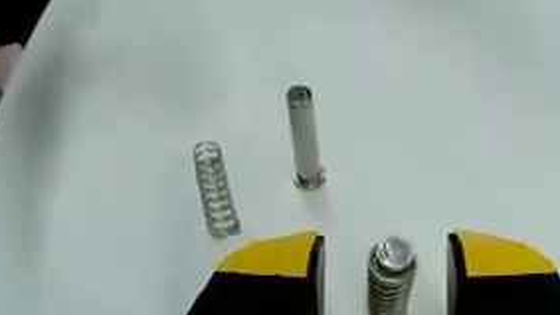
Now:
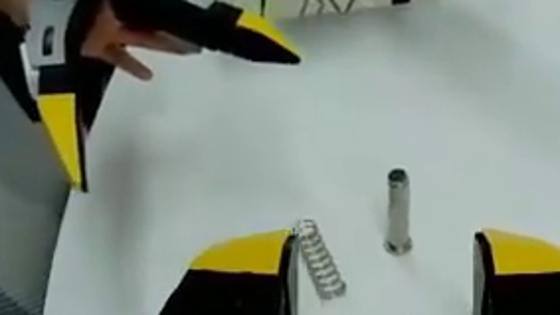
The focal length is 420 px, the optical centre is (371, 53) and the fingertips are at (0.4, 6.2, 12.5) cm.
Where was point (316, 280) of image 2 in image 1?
[208, 213]
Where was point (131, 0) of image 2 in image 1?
out of view
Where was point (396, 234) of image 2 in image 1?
[306, 166]
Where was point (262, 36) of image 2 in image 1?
out of view
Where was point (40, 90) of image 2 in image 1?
out of view
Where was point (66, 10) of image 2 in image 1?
out of view
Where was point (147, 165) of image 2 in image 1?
[71, 78]
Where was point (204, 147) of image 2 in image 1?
[133, 60]
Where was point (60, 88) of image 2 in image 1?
out of view
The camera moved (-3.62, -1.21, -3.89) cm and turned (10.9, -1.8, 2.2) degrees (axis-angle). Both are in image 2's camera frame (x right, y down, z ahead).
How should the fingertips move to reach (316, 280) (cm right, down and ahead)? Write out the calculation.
In image 1: (208, 213)
Lens distortion: too large to triangulate
Estimated depth ≈ 20.6 cm
Right of the camera ≈ -3.0 cm
Down from the camera ≈ 12.5 cm
From the fingertips = (right, down, depth) − fingertips = (-3.0, 12.5, 20.6) − (0.4, 6.2, 12.5) = (-3.4, 6.3, 8.1) cm
Between the fingers? no
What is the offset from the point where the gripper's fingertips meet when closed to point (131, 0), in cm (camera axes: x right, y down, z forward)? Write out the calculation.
In image 1: out of view, so can't triangulate
Estimated depth ≈ 24.8 cm
Right of the camera ≈ -16.1 cm
Down from the camera ≈ -3.5 cm
From the fingertips = (right, down, depth) − fingertips = (-16.1, -3.5, 24.8) − (0.4, 6.2, 12.5) = (-16.5, -9.7, 12.3) cm
Between the fingers? no
